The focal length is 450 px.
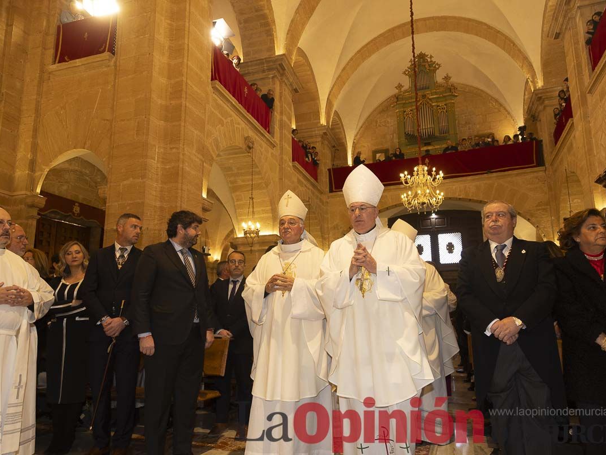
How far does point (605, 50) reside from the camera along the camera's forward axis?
23.5ft

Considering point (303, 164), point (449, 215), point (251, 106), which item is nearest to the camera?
point (251, 106)

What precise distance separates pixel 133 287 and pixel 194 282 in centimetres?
43

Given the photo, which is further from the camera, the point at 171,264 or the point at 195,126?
the point at 195,126

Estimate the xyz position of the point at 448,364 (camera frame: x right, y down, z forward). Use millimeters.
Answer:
(1428, 1343, 4463)

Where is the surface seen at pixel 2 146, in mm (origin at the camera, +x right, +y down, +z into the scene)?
(-4867, -1310, 7237)

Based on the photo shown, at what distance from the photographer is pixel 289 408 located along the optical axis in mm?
3026

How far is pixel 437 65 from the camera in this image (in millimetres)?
15893

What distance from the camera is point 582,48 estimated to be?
8550mm

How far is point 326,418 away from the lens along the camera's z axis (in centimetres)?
316

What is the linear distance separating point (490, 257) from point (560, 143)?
999cm

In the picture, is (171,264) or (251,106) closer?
(171,264)

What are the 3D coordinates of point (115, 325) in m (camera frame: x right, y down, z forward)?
(-1.38, 0.72, 3.30)

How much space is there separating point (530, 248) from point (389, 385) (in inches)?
48.4

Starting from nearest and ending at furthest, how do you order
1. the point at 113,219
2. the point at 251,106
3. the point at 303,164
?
the point at 113,219, the point at 251,106, the point at 303,164

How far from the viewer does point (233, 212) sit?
12511mm

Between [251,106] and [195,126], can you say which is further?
[251,106]

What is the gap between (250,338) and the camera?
14.5 ft

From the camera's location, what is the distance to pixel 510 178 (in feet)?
45.8

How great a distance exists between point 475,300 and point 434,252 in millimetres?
14724

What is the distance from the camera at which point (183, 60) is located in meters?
7.05

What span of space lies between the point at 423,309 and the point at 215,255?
12307mm

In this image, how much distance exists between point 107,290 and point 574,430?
11.2 feet
